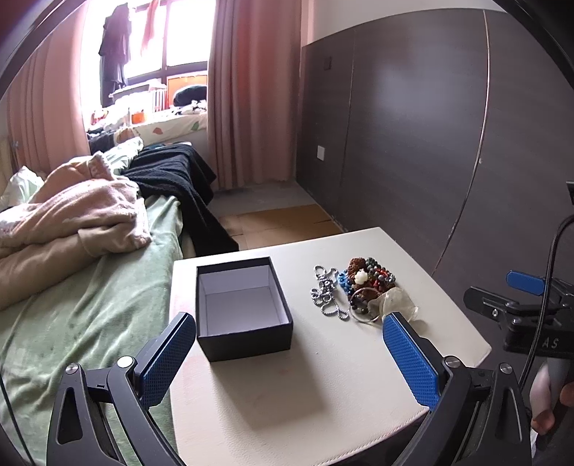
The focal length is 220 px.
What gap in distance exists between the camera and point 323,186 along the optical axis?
141.3 centimetres

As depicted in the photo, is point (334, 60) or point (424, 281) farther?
point (334, 60)

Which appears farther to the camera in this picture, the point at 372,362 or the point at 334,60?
the point at 334,60

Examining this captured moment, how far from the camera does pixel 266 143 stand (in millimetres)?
1552

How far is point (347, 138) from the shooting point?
1.07m

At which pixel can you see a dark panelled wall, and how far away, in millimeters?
(432, 140), 593 millimeters

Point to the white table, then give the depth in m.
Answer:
(322, 396), 0.189 m

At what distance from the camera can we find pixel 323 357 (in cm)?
23.2

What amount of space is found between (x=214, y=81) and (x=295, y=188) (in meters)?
1.00

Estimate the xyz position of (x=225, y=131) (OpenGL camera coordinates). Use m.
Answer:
(-0.411, 0.686, -1.362)

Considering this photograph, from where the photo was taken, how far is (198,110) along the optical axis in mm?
1351

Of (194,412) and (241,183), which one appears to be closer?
(194,412)

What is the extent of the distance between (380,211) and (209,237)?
28.52 inches

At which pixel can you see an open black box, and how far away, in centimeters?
(242, 308), 28.9 centimeters

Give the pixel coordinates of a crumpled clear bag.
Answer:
(393, 304)

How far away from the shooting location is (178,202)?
62.4 cm

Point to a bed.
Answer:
(67, 286)

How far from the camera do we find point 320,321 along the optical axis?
0.28 meters

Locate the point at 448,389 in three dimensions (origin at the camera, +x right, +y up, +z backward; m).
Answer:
(0.051, -0.048, -0.043)

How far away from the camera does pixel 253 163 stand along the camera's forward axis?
1588 mm

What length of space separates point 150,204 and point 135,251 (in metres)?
0.23

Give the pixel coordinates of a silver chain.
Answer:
[324,293]

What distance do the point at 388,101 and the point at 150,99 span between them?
2.12 m
